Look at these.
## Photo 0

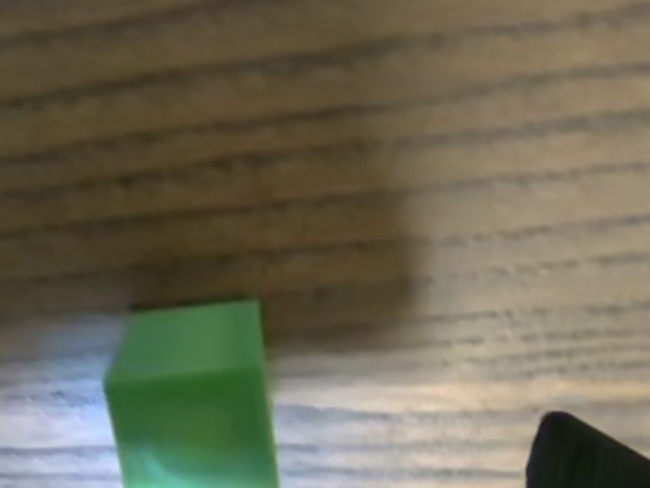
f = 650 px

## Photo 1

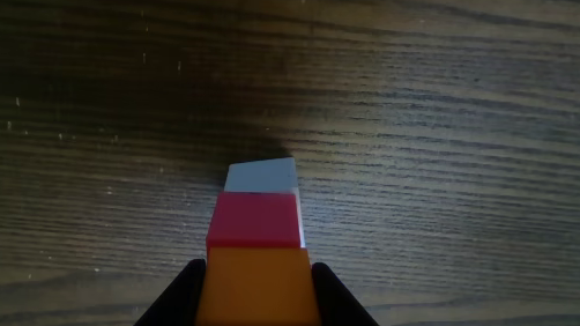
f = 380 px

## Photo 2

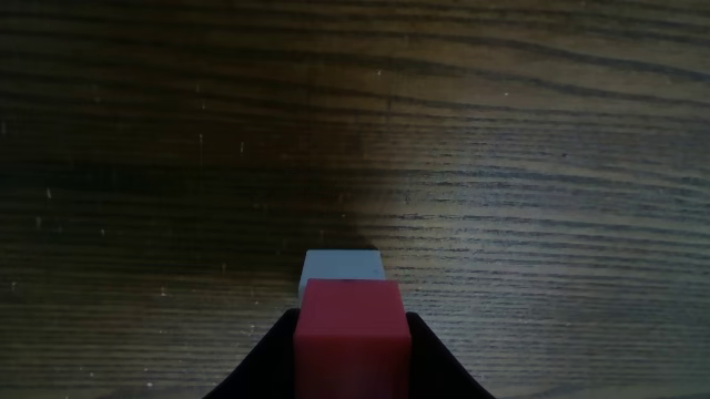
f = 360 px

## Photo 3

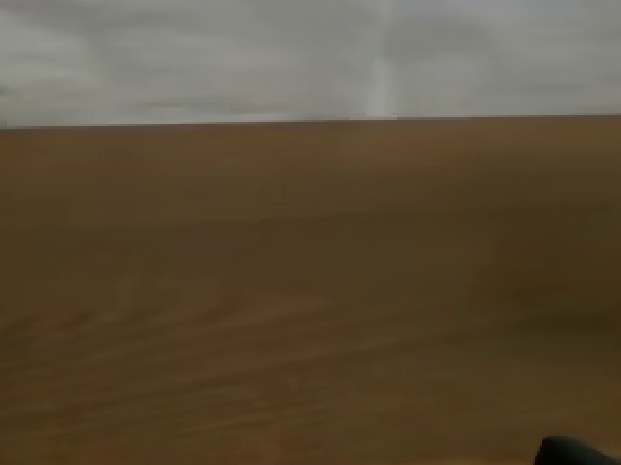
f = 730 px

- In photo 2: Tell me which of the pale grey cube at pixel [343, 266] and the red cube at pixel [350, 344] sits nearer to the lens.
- Closer: the red cube
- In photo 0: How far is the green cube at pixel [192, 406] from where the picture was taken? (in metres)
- Close to 0.102 metres.
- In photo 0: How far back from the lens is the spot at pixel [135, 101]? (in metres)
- That's 0.117 metres.
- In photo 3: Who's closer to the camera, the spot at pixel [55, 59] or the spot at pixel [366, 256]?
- The closer one is the spot at pixel [366, 256].
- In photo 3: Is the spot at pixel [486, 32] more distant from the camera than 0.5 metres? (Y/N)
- Y
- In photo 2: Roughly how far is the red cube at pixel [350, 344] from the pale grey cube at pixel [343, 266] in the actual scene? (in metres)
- The distance is about 0.042 metres.
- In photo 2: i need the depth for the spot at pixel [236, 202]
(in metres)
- Approximately 0.121 metres.
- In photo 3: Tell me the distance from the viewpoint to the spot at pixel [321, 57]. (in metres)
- I'd say 0.653 metres.
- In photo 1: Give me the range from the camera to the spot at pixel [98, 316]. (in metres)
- About 0.174 metres from the camera.
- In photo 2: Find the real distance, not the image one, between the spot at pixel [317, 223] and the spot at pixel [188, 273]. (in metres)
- Roughly 0.050 metres.
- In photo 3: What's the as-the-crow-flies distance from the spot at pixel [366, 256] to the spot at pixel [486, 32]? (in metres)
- Looks like 0.300 metres.
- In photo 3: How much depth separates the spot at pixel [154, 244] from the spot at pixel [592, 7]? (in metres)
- Just about 0.234 metres.
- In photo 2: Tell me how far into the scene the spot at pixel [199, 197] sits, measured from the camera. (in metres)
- 0.120 metres or so.
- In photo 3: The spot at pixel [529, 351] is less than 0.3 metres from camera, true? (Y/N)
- N
